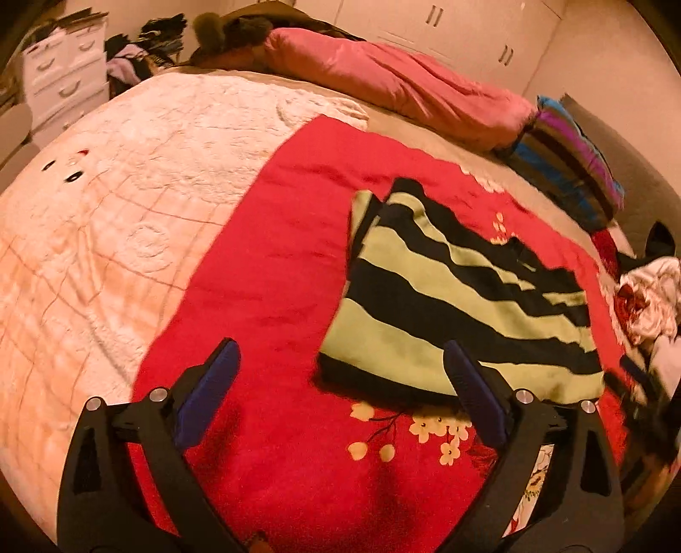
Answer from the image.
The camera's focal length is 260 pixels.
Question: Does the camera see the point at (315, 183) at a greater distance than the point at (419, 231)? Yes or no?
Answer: yes

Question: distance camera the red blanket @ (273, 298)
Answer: about 20.2 cm

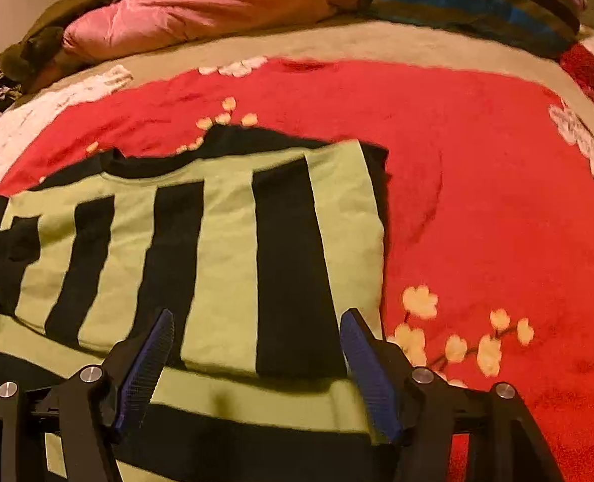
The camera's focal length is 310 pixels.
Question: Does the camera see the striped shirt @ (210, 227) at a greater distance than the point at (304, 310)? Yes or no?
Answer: yes

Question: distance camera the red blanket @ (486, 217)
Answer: about 20.7 cm

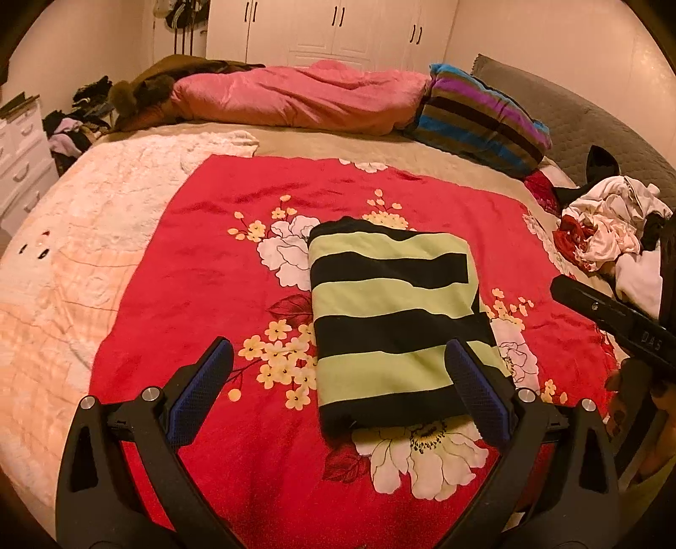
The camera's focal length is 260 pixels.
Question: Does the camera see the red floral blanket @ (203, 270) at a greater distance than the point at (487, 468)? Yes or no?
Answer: yes

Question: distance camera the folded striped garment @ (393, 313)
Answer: about 24.3 cm

